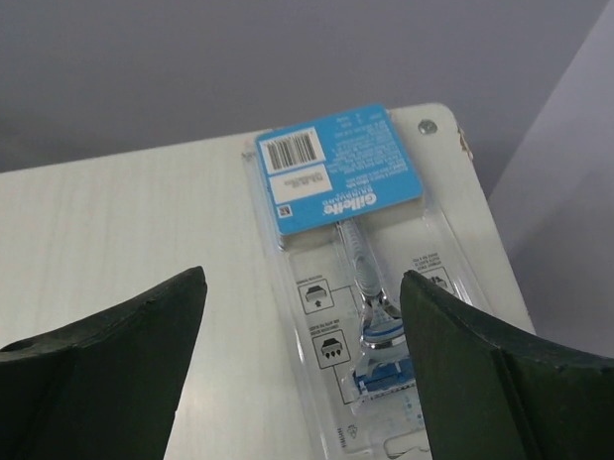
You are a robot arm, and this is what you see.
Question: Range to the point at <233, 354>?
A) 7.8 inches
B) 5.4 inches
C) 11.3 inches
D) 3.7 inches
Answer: A

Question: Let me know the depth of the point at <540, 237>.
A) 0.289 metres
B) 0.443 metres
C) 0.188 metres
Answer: B

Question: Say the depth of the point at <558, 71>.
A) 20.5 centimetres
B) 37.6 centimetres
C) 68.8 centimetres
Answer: B

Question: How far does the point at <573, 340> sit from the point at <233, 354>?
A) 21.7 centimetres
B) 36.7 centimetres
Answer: B

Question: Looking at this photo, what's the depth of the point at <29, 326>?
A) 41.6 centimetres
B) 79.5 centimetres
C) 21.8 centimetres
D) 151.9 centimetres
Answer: C

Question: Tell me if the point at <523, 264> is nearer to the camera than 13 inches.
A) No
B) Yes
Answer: A

